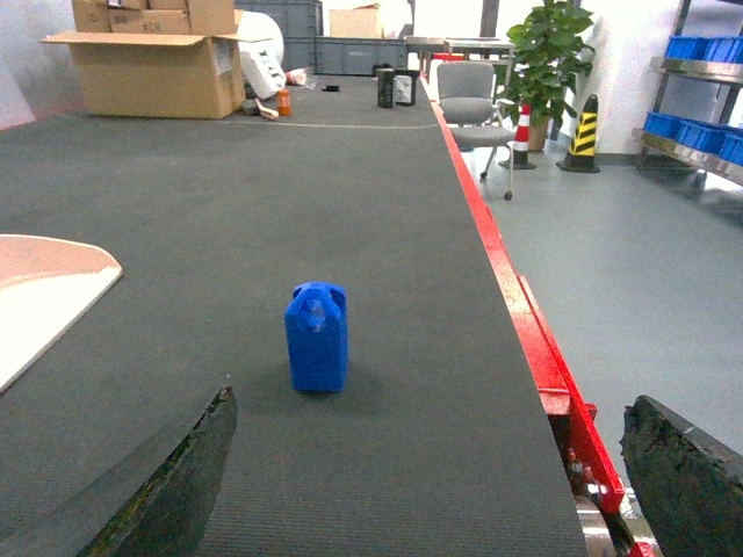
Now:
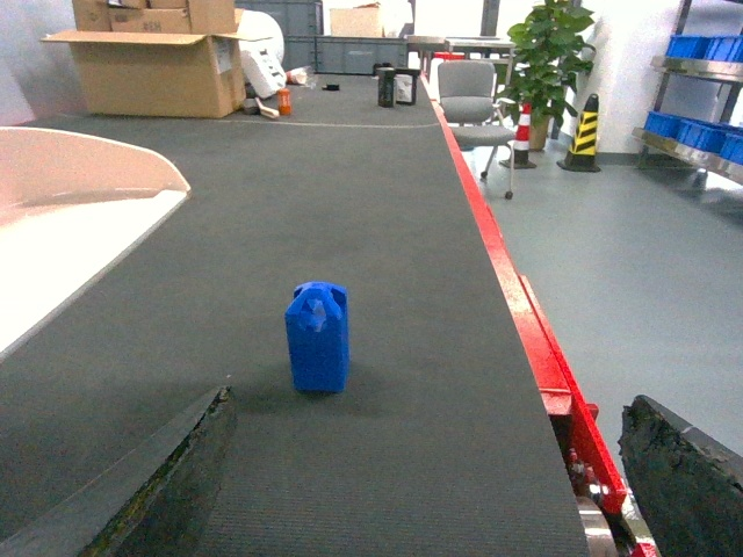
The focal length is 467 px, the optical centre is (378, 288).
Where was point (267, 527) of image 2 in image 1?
[266, 526]
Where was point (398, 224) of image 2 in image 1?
[397, 225]
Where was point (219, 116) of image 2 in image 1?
[219, 117]
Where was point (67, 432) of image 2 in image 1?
[67, 432]
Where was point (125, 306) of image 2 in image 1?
[125, 307]
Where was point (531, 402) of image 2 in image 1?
[529, 402]
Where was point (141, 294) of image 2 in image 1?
[140, 294]
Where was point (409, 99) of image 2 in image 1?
[408, 100]
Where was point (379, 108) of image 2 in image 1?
[378, 109]
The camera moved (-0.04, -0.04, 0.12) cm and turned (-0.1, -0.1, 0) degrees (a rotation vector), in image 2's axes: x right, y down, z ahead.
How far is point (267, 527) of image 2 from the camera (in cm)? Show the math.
Match in image 1: (266, 526)
Lens distortion: small
Without the rotation = (266, 526) rotated by (0.1, 0.1, 0) degrees = (267, 525)
Parallax in y = 525 − 527 = -2 px, too small to triangulate
Depth ≈ 30.7 cm
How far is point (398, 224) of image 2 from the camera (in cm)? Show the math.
Match in image 1: (397, 225)
Lens distortion: small
Without the rotation = (397, 225) rotated by (0.1, 0.1, 0) degrees = (398, 224)
Parallax in x = 398 − 398 = 0 px, too small to triangulate
Depth ≈ 77.9 cm
